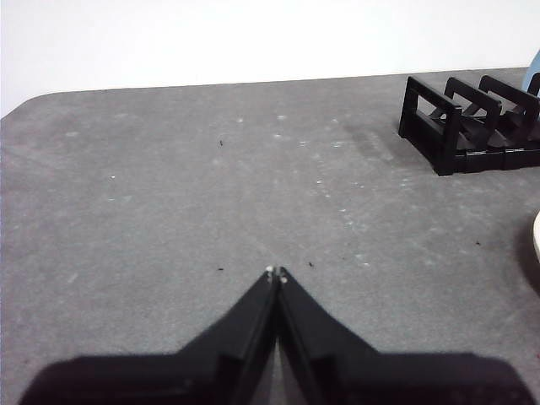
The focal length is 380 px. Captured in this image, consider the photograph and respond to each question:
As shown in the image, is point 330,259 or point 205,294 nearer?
point 205,294

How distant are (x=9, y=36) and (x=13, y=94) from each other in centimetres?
10.0

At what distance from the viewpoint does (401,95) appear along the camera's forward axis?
0.65m

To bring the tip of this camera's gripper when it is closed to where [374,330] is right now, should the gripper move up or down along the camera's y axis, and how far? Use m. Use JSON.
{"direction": "down", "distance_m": 0.057}

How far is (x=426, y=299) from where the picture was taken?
10.85 inches

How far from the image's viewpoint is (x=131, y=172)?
1.437 feet

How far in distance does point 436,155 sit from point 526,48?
562 mm

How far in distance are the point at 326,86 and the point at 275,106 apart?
5.45 inches

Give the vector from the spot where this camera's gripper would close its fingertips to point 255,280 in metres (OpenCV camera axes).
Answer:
(-0.016, 0.032, 0.160)

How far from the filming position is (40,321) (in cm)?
26.4

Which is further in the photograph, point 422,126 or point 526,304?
point 422,126

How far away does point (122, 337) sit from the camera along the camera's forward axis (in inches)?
9.91

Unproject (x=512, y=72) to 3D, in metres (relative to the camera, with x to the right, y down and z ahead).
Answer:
(0.470, -0.259, 0.766)

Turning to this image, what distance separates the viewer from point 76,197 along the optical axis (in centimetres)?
39.6

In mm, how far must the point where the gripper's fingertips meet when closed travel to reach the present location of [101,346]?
172

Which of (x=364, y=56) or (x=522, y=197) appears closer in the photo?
(x=522, y=197)

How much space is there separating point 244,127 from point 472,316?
38.1cm

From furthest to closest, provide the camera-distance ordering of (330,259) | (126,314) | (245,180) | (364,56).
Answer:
(364,56)
(245,180)
(330,259)
(126,314)

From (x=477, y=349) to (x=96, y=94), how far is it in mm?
691

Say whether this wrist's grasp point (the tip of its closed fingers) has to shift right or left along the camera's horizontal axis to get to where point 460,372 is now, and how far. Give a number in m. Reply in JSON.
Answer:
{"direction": "right", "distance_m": 0.026}

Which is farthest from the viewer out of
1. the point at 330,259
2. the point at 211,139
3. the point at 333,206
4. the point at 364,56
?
the point at 364,56

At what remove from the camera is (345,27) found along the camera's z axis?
0.71m

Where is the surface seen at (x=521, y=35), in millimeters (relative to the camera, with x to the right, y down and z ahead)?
(495, -340, 775)

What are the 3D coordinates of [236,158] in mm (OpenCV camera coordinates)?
(-48, -55, 465)

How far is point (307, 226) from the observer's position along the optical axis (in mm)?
350

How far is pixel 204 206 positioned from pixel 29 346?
0.18m

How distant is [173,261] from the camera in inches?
12.27
